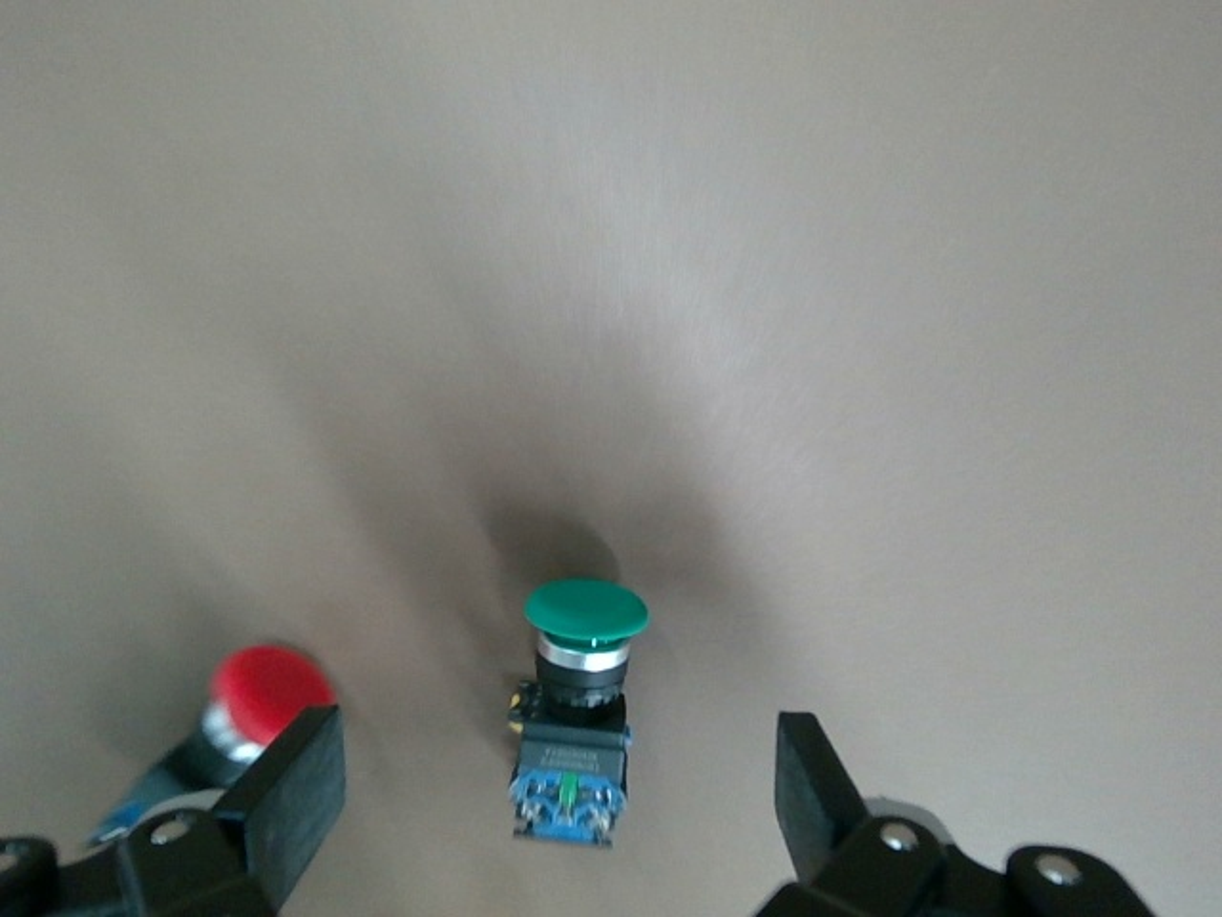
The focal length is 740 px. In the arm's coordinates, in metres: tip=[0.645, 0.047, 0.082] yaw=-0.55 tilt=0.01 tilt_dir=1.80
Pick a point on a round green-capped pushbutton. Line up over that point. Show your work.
Round green-capped pushbutton: pixel (579, 612)
Where the gripper would land: (578, 642)
Offset right in the image ≈ 0.000 m
Offset up in the image ≈ 0.006 m
Image right, in the arm's axes = (cos(yaw), sin(yaw)) = (cos(-0.55), sin(-0.55)) = (0.853, -0.523)
Image up, in the arm's axes = (-sin(yaw), cos(yaw)) = (0.523, 0.853)
Move = offset right · image right + offset up · image up = 0.000 · (0.853, -0.523) + 0.006 · (0.523, 0.853) = (0.003, 0.005) m
New position = tip + move = (0.645, 0.047) + (0.003, 0.005) = (0.648, 0.052) m
Distance to move = √(0.003² + 0.005²) = 0.006 m
Lined up before the move (within 0.02 m)? 0.006 < 0.02, so yes
